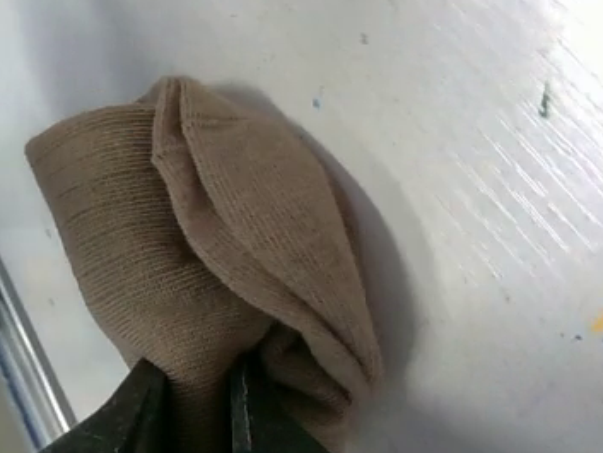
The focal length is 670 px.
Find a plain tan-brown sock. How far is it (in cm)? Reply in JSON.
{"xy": [205, 233], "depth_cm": 12.3}
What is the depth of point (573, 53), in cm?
8.6
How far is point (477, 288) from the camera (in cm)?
10.9
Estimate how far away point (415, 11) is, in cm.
10.4
